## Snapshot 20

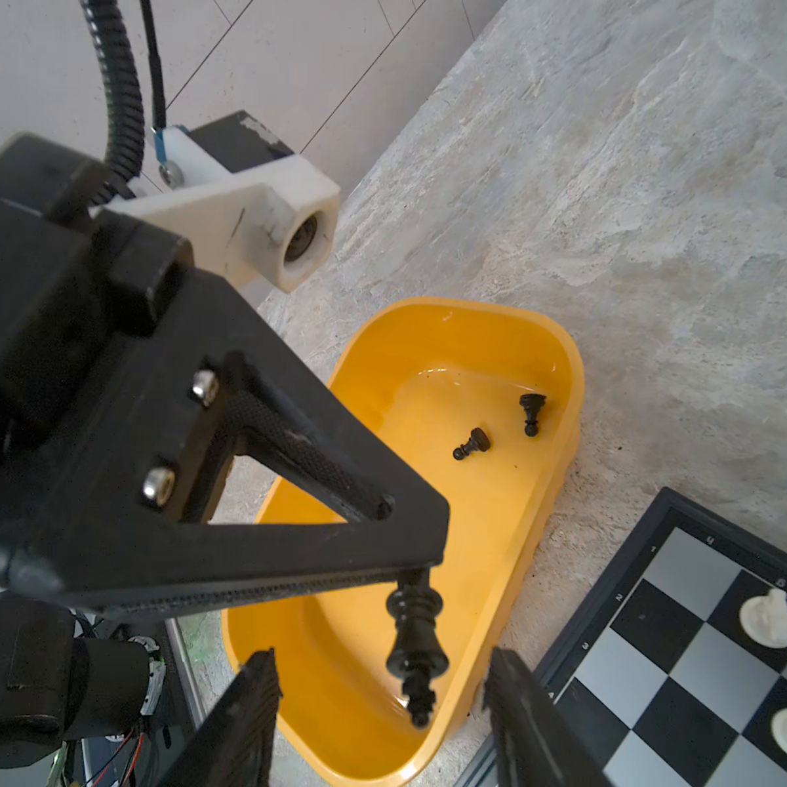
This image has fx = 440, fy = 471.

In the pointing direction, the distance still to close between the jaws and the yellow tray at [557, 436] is 12.3cm.
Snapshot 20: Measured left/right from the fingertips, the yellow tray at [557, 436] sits 8.7cm right.
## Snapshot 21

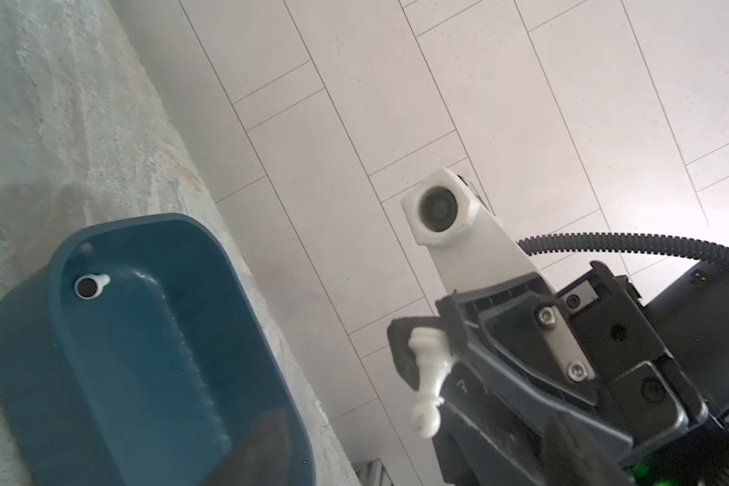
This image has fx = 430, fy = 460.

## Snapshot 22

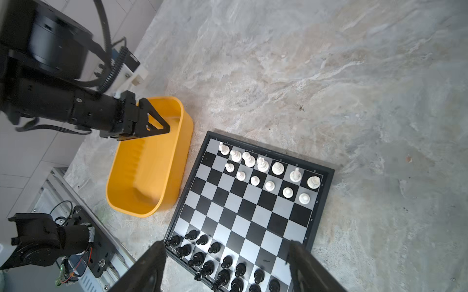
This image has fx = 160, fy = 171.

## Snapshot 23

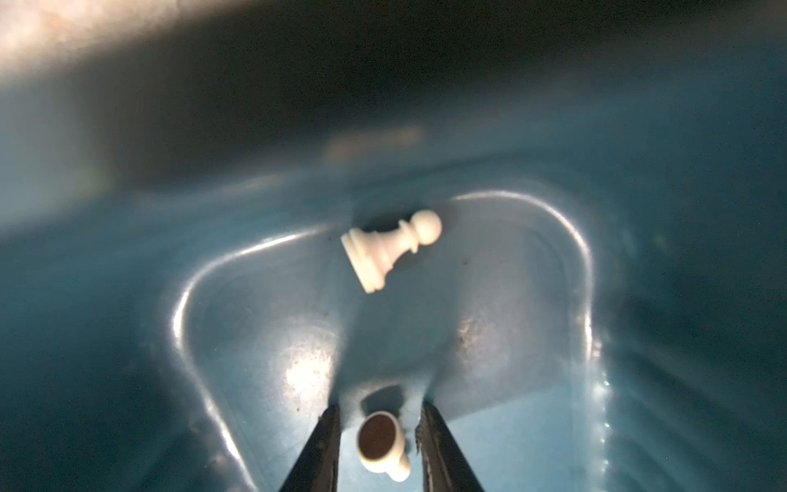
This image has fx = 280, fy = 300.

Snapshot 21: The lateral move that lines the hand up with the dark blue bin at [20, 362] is 20.3cm left.
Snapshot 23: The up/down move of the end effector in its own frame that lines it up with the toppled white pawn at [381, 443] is 0.6cm down.
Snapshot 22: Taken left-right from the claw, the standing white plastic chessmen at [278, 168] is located 9.3cm right.
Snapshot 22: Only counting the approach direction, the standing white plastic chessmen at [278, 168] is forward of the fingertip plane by 18.0cm.
